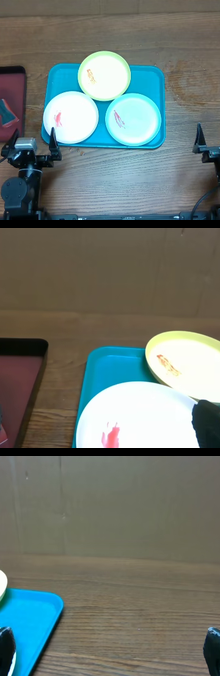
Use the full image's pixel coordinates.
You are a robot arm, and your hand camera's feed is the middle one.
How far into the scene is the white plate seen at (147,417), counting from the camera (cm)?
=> 28.5 cm
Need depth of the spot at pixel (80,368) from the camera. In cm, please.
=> 38.1 cm
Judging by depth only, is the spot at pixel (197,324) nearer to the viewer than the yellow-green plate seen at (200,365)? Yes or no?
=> No
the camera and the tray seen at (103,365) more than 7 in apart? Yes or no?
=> Yes
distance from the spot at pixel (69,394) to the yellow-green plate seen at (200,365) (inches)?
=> 10.1 in
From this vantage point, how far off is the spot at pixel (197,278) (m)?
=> 0.589 m
